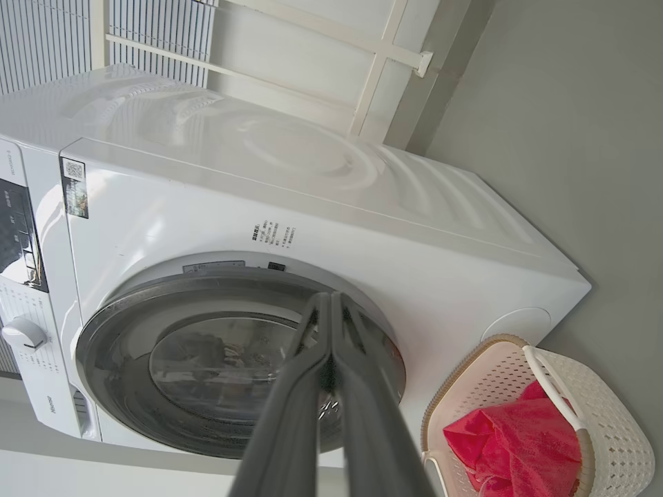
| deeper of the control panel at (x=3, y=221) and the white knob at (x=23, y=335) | The white knob |
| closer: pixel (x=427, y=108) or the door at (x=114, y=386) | The door at (x=114, y=386) |
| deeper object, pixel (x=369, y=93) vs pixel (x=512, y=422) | Pixel (x=369, y=93) |
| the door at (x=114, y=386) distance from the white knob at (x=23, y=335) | 5.4 inches |
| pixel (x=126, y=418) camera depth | 20.0 inches |
